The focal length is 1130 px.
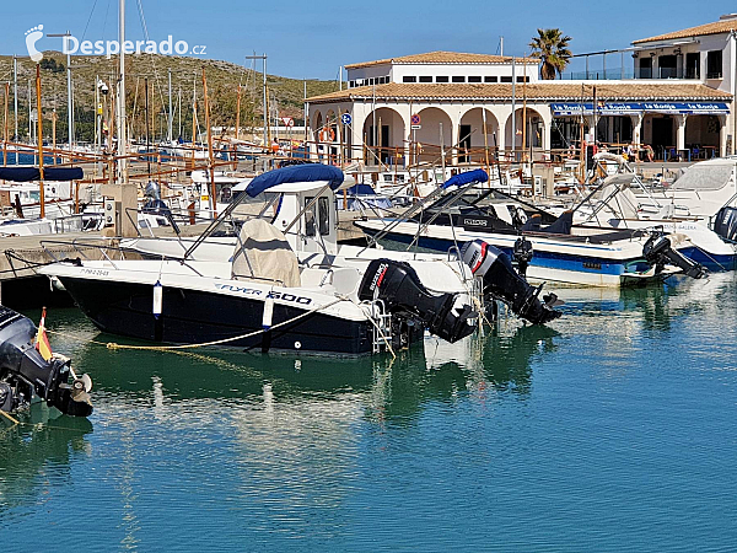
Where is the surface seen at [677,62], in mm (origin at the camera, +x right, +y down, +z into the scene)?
(17538, -12168, 64188)

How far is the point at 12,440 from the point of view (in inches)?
532

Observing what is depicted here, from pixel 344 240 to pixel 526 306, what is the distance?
1042 cm

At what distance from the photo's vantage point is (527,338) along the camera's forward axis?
20.1 meters

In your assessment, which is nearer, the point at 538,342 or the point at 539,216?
the point at 538,342

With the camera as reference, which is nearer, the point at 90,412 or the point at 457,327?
the point at 90,412

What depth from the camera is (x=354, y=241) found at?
30.8 m

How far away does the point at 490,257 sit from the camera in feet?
63.0

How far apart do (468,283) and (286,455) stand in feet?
20.7

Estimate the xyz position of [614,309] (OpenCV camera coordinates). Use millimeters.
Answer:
(5034, 665, 23109)

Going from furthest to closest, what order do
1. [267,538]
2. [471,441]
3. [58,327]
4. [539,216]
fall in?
[539,216] > [58,327] > [471,441] > [267,538]

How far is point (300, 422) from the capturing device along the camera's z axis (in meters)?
14.6

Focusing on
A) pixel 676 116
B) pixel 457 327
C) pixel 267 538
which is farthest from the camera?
pixel 676 116

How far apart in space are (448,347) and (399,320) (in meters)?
2.24

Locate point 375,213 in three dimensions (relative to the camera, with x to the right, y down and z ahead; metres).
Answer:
(0.18, -1.65, 29.47)

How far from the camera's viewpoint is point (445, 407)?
51.0 feet

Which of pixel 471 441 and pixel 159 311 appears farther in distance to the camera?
pixel 159 311

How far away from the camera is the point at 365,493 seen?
39.6ft

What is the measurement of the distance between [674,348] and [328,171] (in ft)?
22.0

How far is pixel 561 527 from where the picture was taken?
1120 centimetres

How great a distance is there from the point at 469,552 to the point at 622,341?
10.1 meters

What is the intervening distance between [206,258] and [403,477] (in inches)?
374

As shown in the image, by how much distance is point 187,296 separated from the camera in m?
17.7
